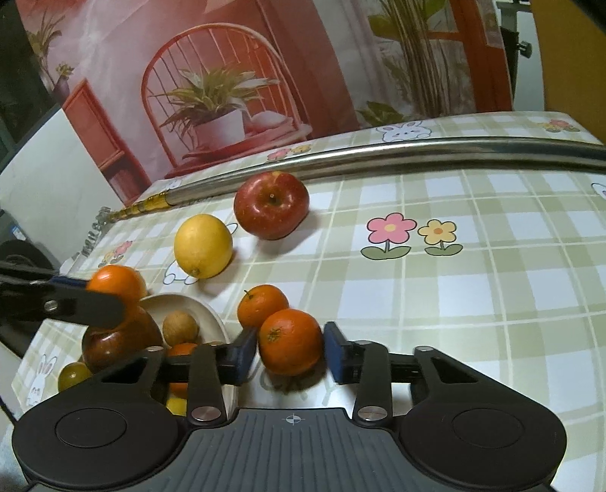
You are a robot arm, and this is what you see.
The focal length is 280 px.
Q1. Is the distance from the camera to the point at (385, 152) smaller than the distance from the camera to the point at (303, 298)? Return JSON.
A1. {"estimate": false}

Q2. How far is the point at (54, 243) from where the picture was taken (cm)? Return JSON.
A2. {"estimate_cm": 114.5}

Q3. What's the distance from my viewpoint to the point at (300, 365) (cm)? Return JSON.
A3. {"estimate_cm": 13.7}

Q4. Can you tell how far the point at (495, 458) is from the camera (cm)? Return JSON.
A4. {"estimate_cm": 3.3}

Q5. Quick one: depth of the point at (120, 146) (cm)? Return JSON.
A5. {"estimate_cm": 71.3}

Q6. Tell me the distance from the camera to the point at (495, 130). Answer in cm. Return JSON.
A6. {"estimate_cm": 27.2}

